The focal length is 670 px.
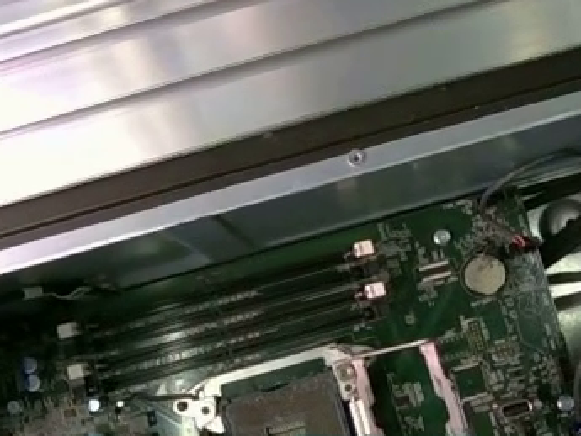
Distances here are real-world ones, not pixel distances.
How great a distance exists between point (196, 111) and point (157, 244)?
0.414ft

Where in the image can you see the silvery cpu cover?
(421, 386)

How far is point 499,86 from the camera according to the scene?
0.185 m

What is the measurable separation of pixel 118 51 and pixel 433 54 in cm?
17.6

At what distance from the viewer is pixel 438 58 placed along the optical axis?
0.366 m

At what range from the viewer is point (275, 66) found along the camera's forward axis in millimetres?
377

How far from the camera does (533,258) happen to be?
12.69 inches

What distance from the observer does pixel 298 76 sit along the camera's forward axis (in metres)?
0.374

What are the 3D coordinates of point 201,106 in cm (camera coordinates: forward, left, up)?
(37.8, 4.8, 6.1)

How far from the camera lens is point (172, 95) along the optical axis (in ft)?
1.250

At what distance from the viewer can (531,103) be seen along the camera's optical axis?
18.4 centimetres

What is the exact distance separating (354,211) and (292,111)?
3.73 inches

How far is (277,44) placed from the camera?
14.95 inches

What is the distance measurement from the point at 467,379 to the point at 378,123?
0.582ft

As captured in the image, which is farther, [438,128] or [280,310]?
[280,310]

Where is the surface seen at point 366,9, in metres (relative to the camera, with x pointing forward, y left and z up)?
(0.378, -0.043, 0.116)

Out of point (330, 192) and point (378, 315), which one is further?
point (378, 315)

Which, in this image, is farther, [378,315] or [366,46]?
[366,46]
